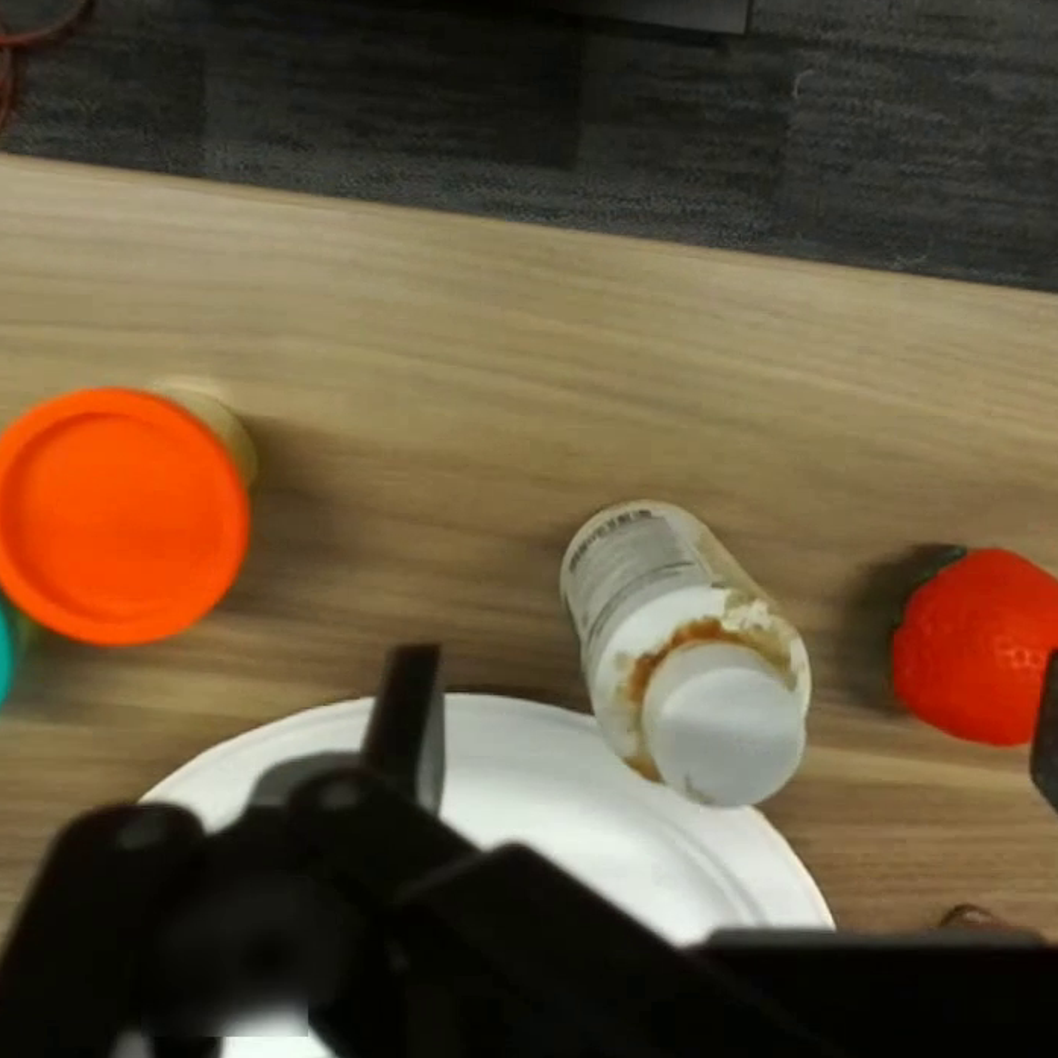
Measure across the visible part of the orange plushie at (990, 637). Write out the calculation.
Physical size ≈ 4.4 cm
Endpoints: (932, 725), (1037, 567)
Apparent size = √((1037 − 932)² + (725 − 567)²) = 190 px
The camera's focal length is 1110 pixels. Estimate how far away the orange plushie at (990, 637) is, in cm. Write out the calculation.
Depth = focal length × physical size ÷ apparent size = 1110 × 4.4 ÷ 190 = 25.7 cm
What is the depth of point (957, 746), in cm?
29.9
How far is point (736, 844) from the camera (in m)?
0.279
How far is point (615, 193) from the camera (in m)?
1.307
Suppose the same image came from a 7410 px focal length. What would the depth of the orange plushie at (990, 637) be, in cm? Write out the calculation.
Depth = focal length × physical size ÷ apparent size = 7410 × 4.4 ÷ 190 = 171.6 cm
